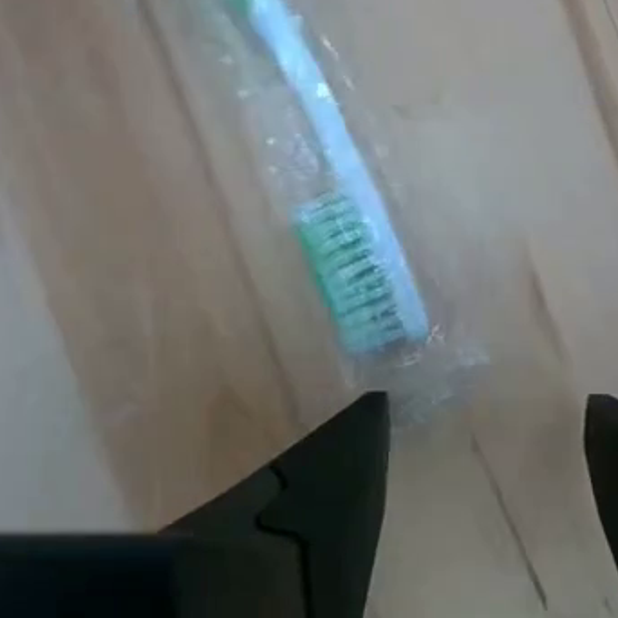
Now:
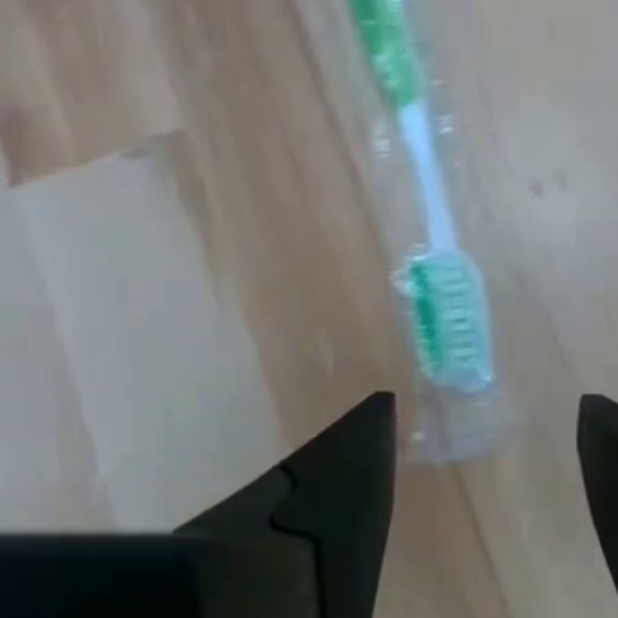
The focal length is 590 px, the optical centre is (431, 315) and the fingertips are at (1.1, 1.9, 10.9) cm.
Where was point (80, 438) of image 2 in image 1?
out of view
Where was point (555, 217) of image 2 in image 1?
[425, 147]
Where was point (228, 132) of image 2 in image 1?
[1, 18]
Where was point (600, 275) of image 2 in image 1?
[479, 216]
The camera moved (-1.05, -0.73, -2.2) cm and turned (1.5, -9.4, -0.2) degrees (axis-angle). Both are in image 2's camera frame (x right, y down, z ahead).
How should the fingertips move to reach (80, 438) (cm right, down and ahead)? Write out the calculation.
Same point in image 1: out of view, so can't triangulate
Estimated depth ~ 13.7 cm
Right of the camera = (x - centre x) * depth / focal length = (80 - 431) * 13.7 / 590 = -8.2 cm
Down from the camera = (y - centre y) * depth / focal length = (438 - 315) * 13.7 / 590 = 2.9 cm
From the fingertips = (right, down, depth) - fingertips = (-8.2, 2.9, 13.7) - (1.1, 1.9, 10.9) = (-9.3, 1.0, 2.8) cm
Would the fingertips close on that exact spot? no
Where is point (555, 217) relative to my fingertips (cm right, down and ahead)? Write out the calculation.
Same point in image 1: (425, 147)
Lens distortion: small
Without the rotation = (425, 147) rotated by (-1.5, 9.4, 0.2) degrees = (523, 162)
Disparity in y = 162 - 217 = -55 px
Pixels from centre = 162 - 315 = -153 px
Depth = (focal length * move down - pixels from centre * move ahead) / disparity = (590 * (-0.73) - (-153) * (-2.2)) / (-55) = (-430.7 - 336.6) / (-55) = -767.3 / (-55) = 14.0 cm
Right of the camera = (x - centre x) * depth / focal length = (555 - 431) * 14.0 / 590 = 2.9 cm
Down from the camera = (y - centre y) * depth / focal length = (217 - 315) * 14.0 / 590 = -2.3 cm
From the fingertips = (right, down, depth) - fingertips = (2.9, -2.3, 14.0) - (1.1, 1.9, 10.9) = (1.8, -4.2, 3.1) cm
Would the fingertips close on that exact spot? no
